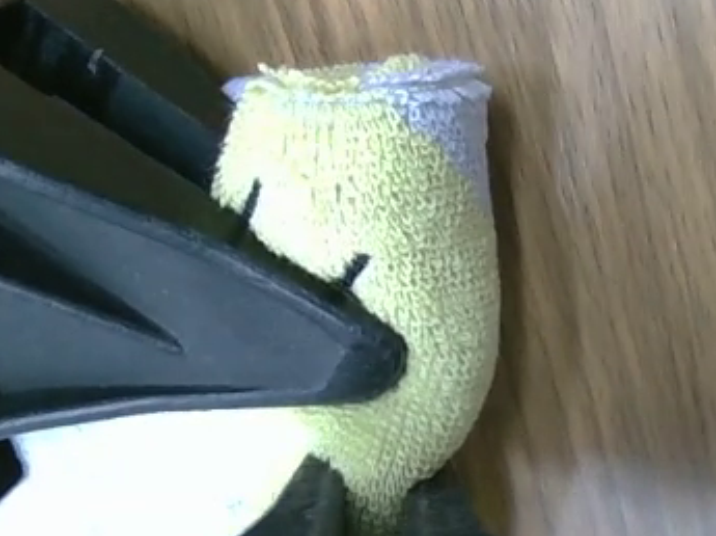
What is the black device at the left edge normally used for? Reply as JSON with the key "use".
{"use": "grasping and holding objects"}

Given the surface at (x=304, y=406) and the surface at (x=569, y=408), return the one farther from the camera.
The surface at (x=569, y=408).

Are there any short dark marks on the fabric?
Yes, there are.

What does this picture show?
A folded or rolled piece of pale yellow-green looped fabric with a lavender end lies on a wood-grain surface, with black gripper fingers beside it.

the depth at the surface at (x=227, y=154)?
Roughly 0.119 meters.

How much distance separates the camera from the yellow-green towel at (x=393, y=258)?
Roughly 0.112 meters.

Is the surface at (x=368, y=466) more than 0.07 meters from where the picture was taken?
Yes.

